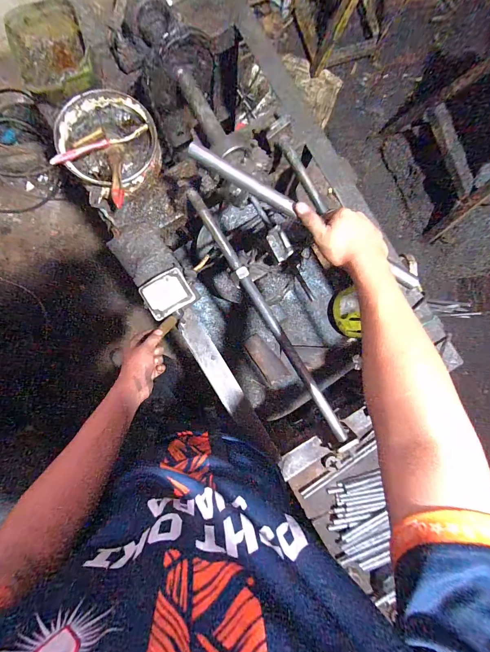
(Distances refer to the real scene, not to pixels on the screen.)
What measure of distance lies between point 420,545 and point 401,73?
5.886 feet

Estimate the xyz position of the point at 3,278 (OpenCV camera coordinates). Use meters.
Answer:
(-1.078, -0.212, 1.292)

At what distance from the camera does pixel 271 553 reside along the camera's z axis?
0.255 m

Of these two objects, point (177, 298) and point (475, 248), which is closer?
point (177, 298)

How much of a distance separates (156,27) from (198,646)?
0.861 meters

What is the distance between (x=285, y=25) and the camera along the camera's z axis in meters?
1.320

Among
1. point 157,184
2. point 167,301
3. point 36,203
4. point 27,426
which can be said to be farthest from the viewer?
point 36,203

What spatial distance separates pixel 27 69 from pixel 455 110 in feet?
4.271

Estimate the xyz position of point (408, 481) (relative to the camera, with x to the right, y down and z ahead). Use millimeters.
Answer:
(135, 129, 239)

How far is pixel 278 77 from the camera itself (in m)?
0.633

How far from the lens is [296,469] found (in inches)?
24.77

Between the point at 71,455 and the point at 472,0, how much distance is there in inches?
73.96

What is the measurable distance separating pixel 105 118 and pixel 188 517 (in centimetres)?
68.9

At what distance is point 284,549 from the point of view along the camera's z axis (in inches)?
10.58

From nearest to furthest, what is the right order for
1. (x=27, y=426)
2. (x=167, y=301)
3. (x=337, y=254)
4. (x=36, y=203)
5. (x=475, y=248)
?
(x=337, y=254)
(x=167, y=301)
(x=27, y=426)
(x=36, y=203)
(x=475, y=248)

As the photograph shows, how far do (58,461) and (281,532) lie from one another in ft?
0.908

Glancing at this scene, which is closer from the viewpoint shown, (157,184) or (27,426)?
(157,184)

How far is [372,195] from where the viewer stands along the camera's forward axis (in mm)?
1468

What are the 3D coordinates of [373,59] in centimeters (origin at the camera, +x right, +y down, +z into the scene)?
(58.6, -121.6, 132.0)

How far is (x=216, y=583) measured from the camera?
0.728 ft

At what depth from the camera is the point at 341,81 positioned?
54.02 inches

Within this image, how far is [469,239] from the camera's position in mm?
1424

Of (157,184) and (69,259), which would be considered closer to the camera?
(157,184)
